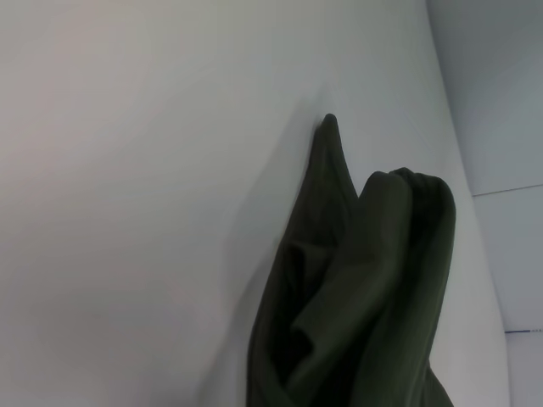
* **camera range to the point at <497, 284>:** 1116 mm.
* **true distance the point at <497, 284> to the point at <132, 249>:** 1110 mm.
* **the point at <450, 87> or the point at <92, 298> nearer camera:** The point at <92, 298>.
* **the point at <132, 249> camera range:** 156 mm.
* **closer: the point at <469, 351> or the point at <148, 225>:** The point at <148, 225>.
